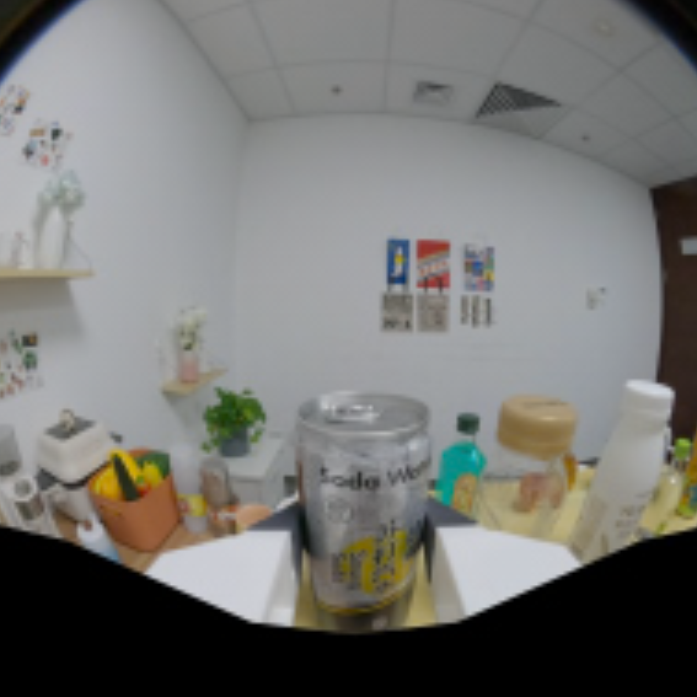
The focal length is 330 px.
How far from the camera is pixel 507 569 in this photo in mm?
64

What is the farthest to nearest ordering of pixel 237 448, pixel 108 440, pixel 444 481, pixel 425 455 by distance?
pixel 237 448
pixel 108 440
pixel 444 481
pixel 425 455

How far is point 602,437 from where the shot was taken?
1981mm

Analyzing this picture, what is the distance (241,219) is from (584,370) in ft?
8.646

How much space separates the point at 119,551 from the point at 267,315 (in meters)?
1.642

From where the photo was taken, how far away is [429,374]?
6.427 ft

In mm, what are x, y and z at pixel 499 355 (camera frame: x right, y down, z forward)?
(975, 50, 1925)

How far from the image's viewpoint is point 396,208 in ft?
6.002

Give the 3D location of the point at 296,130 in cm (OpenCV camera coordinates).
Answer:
(-35.3, -145.7, 178.1)

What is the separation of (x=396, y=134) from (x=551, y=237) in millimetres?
1262

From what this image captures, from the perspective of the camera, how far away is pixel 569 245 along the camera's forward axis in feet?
5.913

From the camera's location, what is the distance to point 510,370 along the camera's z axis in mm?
1936

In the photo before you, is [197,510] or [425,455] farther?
[197,510]

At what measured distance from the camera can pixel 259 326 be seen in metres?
1.969

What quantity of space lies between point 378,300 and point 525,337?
101.3cm

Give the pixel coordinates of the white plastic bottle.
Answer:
[625, 466]

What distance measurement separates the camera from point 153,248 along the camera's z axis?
3.462 ft

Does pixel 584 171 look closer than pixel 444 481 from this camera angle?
No
